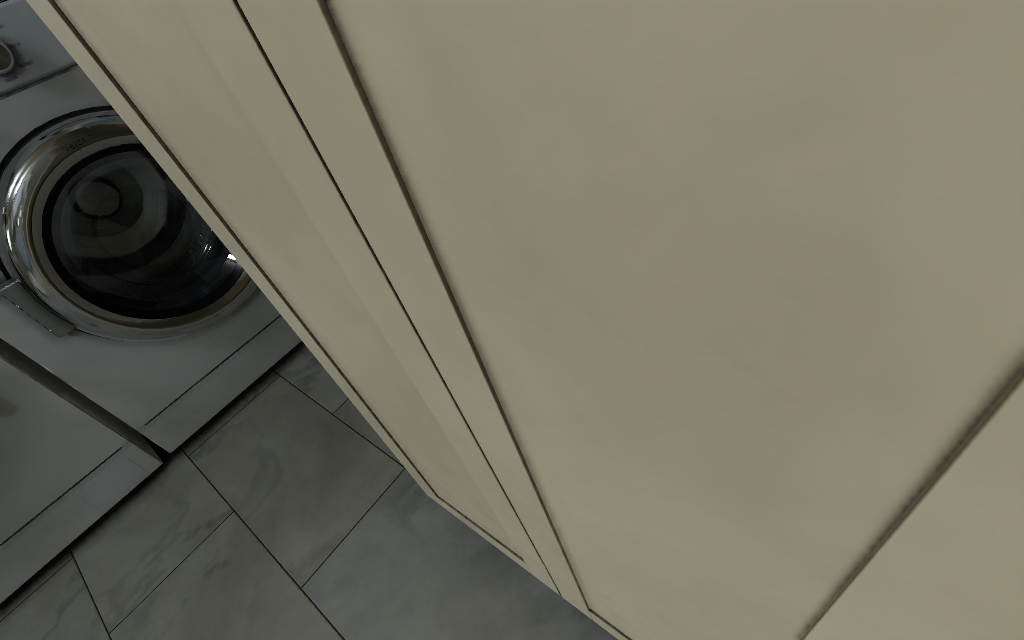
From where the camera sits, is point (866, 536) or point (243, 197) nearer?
point (866, 536)

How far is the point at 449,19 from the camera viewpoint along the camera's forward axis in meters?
0.121

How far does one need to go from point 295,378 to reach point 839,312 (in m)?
1.288

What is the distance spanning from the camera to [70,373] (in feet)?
3.046

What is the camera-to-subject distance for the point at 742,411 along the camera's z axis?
6.16 inches

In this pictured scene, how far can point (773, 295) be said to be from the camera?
118 mm

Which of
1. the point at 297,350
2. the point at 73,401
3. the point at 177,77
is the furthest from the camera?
the point at 297,350

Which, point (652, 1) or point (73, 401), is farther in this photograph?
point (73, 401)

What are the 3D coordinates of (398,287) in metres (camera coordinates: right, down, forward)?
(-0.060, -0.017, 0.256)

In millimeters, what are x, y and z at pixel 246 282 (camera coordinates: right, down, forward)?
(-600, -85, 1089)

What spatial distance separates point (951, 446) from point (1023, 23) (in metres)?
0.096

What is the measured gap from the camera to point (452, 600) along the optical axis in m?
0.776

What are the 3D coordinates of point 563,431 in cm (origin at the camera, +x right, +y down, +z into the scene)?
(2.8, 6.1, 26.2)

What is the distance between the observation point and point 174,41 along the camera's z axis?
227mm

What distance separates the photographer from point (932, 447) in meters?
0.120

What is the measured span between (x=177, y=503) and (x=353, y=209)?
1.132 meters

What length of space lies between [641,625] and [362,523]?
592 millimetres

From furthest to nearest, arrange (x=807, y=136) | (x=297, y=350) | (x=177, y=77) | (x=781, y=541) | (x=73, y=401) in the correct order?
(x=297, y=350) > (x=73, y=401) > (x=177, y=77) > (x=781, y=541) > (x=807, y=136)

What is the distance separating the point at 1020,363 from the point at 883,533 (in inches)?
3.46

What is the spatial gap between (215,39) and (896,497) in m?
0.289

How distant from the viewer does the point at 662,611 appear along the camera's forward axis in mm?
397

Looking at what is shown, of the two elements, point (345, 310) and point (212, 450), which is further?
point (212, 450)

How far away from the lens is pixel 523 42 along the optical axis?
0.113m
